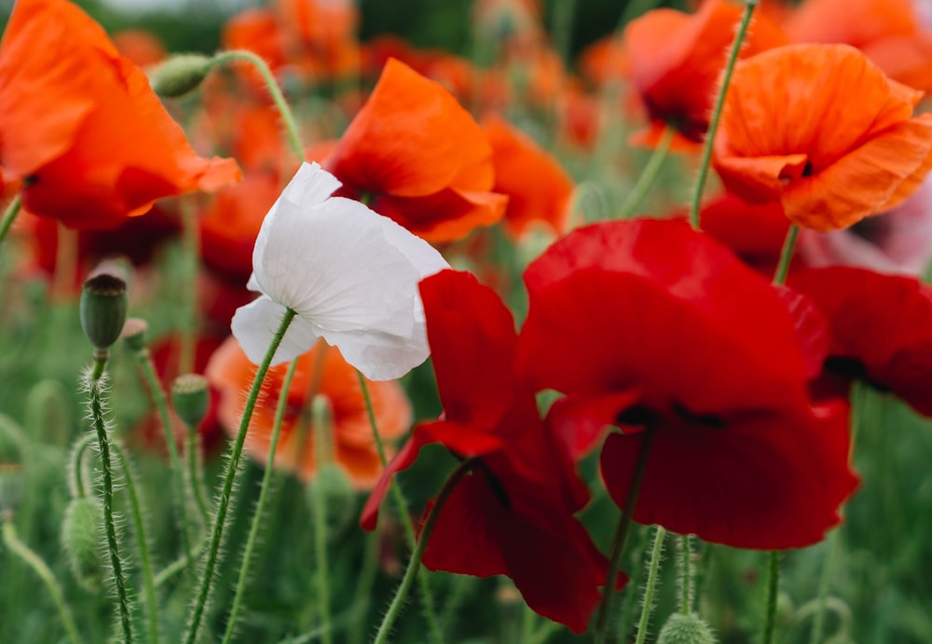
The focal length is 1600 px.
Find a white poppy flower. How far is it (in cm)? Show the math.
Position in the image: (336, 280)
Edge pixels: (266, 215), (422, 361)
Size in pixels = √((422 − 266)² + (361 − 215)²) = 214 px
True size ≈ 4.2 cm
Depth = focal length × true size ÷ size in pixels = 1600 × 4.2 ÷ 214 = 31.4 cm
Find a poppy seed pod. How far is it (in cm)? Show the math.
Position in the image: (102, 309)
Edge pixels: (101, 349), (104, 273)
Size in pixels = √((104 − 101)² + (349 − 273)²) = 76 px
True size ≈ 1.6 cm
Depth = focal length × true size ÷ size in pixels = 1600 × 1.6 ÷ 76 = 33.7 cm
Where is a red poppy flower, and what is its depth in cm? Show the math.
Position in the image: (508, 466)
Edge pixels: (438, 273), (575, 631)
Size in pixels = √((575 − 438)² + (631 − 273)²) = 383 px
True size ≈ 7.1 cm
Depth = focal length × true size ÷ size in pixels = 1600 × 7.1 ÷ 383 = 29.7 cm
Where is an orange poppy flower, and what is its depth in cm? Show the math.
Position in the image: (293, 428)
Edge pixels: (209, 379), (403, 433)
Size in pixels = √((403 − 209)² + (433 − 379)²) = 201 px
True size ≈ 6.9 cm
Depth = focal length × true size ÷ size in pixels = 1600 × 6.9 ÷ 201 = 54.9 cm
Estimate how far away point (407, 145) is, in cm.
37.4
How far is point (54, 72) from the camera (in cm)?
32.5
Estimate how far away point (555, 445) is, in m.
0.291
